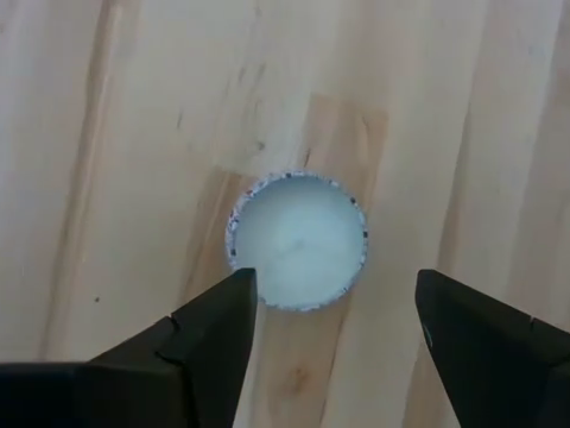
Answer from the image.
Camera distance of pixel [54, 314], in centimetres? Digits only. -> 22
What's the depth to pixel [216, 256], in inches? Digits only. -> 9
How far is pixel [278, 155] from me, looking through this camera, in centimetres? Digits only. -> 23
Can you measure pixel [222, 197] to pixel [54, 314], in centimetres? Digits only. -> 11
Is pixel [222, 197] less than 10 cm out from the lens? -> No.
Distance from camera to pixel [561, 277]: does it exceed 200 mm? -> Yes.
